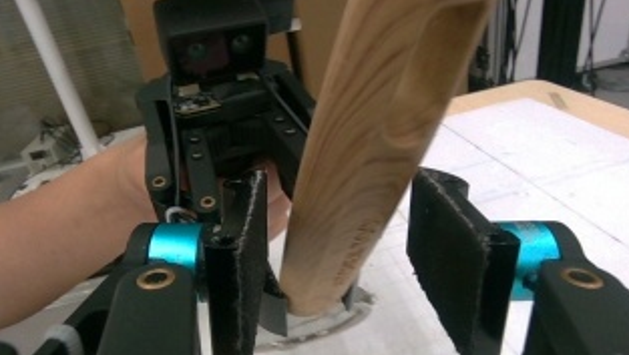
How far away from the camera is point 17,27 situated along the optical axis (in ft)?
7.032

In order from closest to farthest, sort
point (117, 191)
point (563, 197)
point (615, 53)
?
1. point (117, 191)
2. point (563, 197)
3. point (615, 53)

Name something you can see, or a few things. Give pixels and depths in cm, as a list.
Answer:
- wooden handle (382, 119): 8.4 cm

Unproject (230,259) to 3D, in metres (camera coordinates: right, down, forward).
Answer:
(-0.014, 0.014, 0.073)

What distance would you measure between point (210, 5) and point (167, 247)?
133 mm

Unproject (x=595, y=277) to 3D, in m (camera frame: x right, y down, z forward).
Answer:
(0.043, 0.016, 0.069)

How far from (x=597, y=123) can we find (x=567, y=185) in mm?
192

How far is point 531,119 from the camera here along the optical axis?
0.540 m

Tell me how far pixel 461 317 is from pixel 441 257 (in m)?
0.014

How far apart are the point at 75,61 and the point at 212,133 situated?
2.776 m

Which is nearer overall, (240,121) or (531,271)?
(531,271)

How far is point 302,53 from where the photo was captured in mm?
1826

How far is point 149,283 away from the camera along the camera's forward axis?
68 millimetres

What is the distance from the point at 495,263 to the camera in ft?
0.247

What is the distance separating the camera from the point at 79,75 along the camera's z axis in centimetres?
255.4

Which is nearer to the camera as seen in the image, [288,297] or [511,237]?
[511,237]

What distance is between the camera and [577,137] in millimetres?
482

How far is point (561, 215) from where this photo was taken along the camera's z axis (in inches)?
14.52
